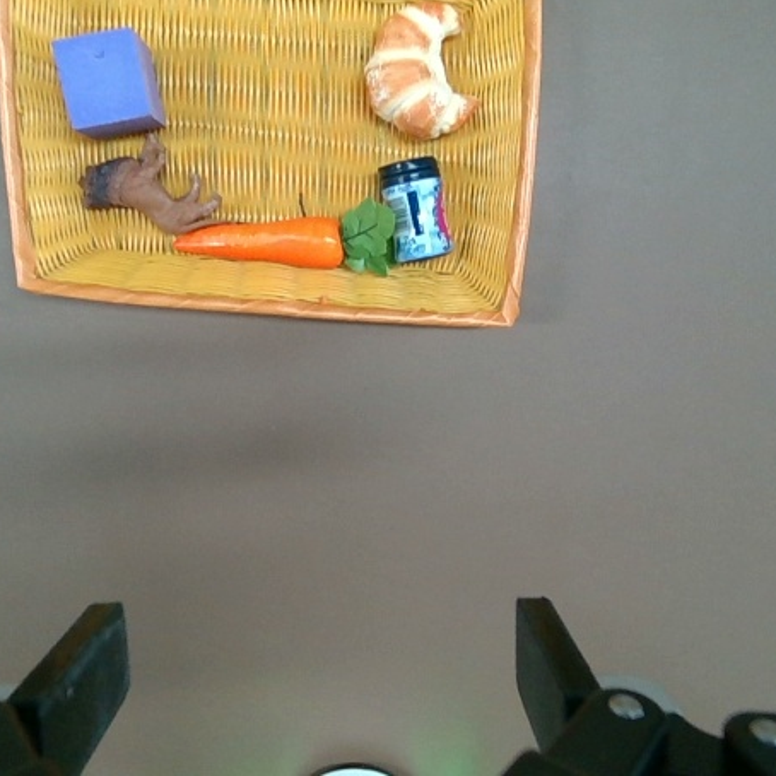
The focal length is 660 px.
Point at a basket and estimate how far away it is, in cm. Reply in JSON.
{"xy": [258, 40], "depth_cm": 53.7}
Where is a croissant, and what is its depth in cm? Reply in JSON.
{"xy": [411, 93], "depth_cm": 50.4}
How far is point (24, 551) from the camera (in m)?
0.615
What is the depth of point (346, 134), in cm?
55.2
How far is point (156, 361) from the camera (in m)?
0.586
